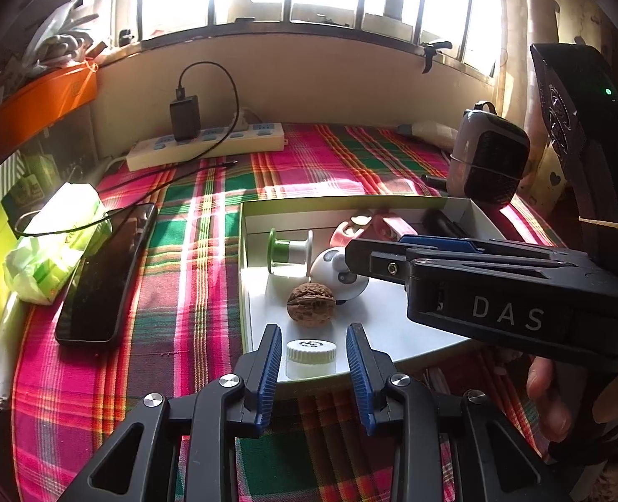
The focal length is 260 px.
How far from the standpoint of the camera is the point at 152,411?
0.181 ft

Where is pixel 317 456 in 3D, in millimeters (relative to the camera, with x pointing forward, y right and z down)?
(106, 4, 110)

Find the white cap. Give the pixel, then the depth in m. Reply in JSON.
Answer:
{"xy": [311, 358], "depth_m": 0.118}

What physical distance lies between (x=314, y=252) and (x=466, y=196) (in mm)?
225

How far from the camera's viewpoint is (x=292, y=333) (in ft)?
0.517

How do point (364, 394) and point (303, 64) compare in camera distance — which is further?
point (303, 64)

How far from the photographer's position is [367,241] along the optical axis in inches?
4.97

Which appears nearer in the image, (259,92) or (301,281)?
(301,281)

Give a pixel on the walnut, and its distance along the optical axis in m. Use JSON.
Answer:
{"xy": [311, 305], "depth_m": 0.150}

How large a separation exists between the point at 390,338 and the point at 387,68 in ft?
1.699

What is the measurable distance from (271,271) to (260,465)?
127 mm

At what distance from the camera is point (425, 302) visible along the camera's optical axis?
67 millimetres

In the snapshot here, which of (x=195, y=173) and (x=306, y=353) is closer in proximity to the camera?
(x=306, y=353)

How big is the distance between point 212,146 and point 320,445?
0.371 m

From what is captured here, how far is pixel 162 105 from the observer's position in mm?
368

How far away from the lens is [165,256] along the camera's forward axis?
199mm

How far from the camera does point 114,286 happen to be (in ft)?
0.530

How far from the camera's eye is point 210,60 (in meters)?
0.344

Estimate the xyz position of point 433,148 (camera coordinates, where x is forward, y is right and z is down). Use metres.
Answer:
(0.458, 0.255, -0.216)
